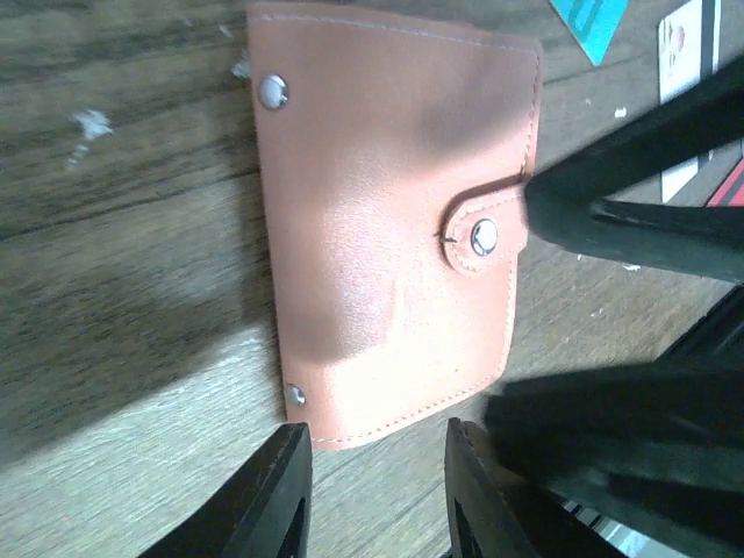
From fingertips to the salmon-pink leather-like folding card holder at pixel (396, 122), what's the distance, in m?

0.071 metres

Would the tool's pointing direction hit within 0.05 metres of the blue VIP card?

Nope

What distance along the pointing axis separates the jaws from the blue VIP card, in m?

0.114 metres

